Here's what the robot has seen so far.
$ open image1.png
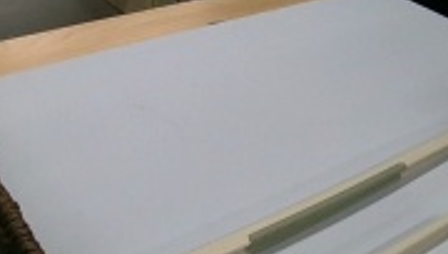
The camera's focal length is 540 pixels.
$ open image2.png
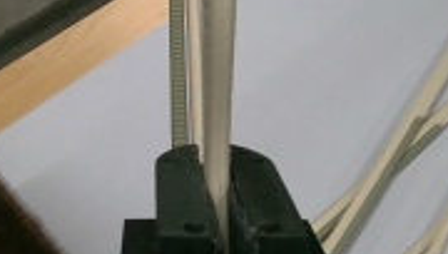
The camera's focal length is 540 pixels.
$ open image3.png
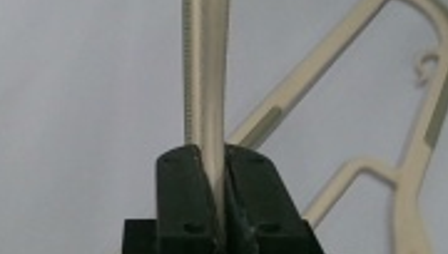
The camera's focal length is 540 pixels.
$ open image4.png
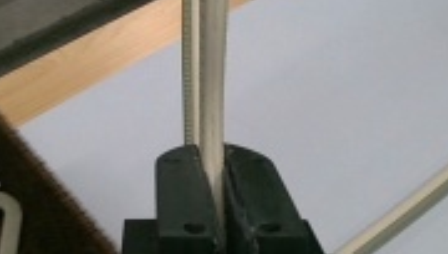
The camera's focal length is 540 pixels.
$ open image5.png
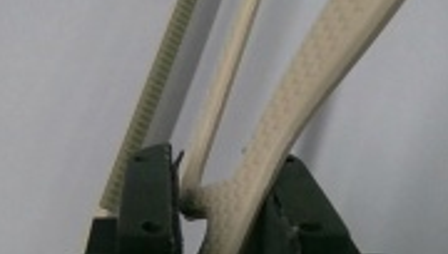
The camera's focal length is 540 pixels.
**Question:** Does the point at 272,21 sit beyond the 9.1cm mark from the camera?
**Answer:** yes

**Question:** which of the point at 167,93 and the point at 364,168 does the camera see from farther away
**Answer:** point at 167,93

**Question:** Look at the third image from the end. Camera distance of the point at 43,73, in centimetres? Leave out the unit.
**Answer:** 33.6

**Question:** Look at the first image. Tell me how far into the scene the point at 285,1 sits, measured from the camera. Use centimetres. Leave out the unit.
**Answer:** 71.4

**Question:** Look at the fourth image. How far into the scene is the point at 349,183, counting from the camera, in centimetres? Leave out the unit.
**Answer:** 41.7

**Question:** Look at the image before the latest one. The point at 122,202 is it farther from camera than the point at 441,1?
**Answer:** no

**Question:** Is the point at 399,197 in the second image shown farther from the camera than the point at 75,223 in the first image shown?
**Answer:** yes

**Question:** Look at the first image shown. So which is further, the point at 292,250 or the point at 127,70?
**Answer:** point at 127,70

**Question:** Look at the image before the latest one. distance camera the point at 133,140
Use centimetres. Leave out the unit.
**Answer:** 44.0

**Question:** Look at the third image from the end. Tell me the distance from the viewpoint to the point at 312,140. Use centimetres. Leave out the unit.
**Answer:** 29.5

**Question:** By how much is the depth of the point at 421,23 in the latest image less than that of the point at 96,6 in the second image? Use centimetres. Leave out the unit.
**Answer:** 142.2

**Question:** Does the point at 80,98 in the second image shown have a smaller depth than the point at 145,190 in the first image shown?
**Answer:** no

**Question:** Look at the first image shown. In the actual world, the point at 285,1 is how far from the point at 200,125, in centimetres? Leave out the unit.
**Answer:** 33.5

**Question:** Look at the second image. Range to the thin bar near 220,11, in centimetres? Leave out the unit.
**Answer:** 8.3

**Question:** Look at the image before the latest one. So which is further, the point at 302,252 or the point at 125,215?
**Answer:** point at 125,215

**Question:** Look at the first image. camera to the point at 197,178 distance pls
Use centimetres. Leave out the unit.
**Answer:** 38.4

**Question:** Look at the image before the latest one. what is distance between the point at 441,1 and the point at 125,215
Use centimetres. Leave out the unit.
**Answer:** 40.2

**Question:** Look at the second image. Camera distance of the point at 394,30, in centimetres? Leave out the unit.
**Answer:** 52.4

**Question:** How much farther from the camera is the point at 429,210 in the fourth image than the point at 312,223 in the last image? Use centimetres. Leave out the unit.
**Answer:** 32.3

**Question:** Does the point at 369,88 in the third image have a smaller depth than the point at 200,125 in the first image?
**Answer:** yes

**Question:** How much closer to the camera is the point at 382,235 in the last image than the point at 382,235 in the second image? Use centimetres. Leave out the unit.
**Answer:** 24.7

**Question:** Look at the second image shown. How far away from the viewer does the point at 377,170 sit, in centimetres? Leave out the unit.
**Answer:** 41.4

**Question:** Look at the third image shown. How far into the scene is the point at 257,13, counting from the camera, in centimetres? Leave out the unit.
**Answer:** 36.0

